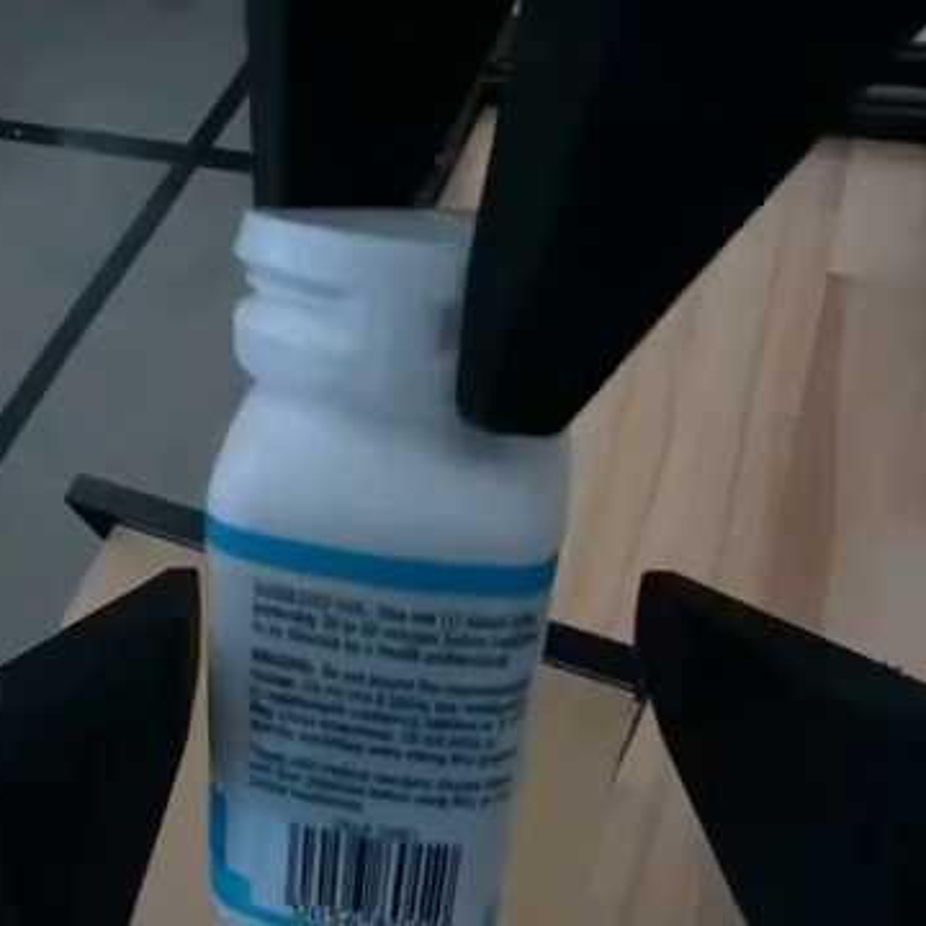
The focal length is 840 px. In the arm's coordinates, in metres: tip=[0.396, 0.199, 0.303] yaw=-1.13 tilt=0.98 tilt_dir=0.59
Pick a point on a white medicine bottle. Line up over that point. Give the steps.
White medicine bottle: pixel (366, 641)
Spot straight below the gripper: (435, 616)
Error right in the picture: about -0.003 m
Error up in the picture: about -0.015 m
Picture right, in the arm's axes = (cos(yaw), sin(yaw)) = (cos(-1.13), sin(-1.13)) = (0.427, -0.904)
Picture up, in the arm's axes = (-sin(yaw), cos(yaw)) = (0.904, 0.427)
Move = error right * picture right + error up * picture up = -0.003 * (0.427, -0.904) + (-0.015) * (0.904, 0.427) = (-0.015, -0.004) m
Goal = tip + move = (0.396, 0.199) + (-0.015, -0.004) = (0.381, 0.195) m
Distance to move = sqrt((-0.015)^2 + (-0.004)^2) = 0.016 m
Lined up before moving (within 0.02 m)? 0.016 < 0.02, so yes
